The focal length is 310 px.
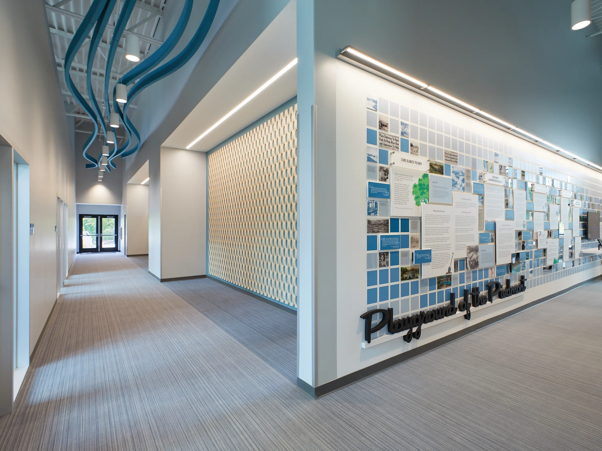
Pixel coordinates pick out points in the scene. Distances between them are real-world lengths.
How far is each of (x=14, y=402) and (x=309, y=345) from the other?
2.41 meters

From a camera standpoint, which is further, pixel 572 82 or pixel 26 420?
pixel 572 82

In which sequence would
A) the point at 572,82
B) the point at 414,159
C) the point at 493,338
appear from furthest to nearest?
the point at 572,82 > the point at 493,338 > the point at 414,159

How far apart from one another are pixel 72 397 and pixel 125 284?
567cm

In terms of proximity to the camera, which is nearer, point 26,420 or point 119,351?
point 26,420

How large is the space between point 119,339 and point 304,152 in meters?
3.38

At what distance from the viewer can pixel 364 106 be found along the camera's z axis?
2782 millimetres

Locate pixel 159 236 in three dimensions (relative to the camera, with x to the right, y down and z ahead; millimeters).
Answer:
(-3591, 287, 7758)

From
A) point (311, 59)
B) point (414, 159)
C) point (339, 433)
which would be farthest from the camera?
point (414, 159)

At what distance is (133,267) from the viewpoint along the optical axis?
10781 mm

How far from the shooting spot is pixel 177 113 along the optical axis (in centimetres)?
642

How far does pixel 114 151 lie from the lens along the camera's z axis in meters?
11.1

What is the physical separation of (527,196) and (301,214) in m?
4.24

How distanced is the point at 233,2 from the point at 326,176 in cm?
296

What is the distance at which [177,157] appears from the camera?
26.2 feet

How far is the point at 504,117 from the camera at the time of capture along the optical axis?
14.1ft

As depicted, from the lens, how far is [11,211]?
7.97ft

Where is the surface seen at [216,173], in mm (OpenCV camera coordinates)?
(-2140, -1317, 7783)

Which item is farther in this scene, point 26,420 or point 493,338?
point 493,338

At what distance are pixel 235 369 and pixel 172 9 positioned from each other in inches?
281

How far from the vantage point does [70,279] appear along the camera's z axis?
8414mm

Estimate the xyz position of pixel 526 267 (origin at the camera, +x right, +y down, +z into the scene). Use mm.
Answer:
(3558, 655, 4824)

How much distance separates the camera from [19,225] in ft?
10.4
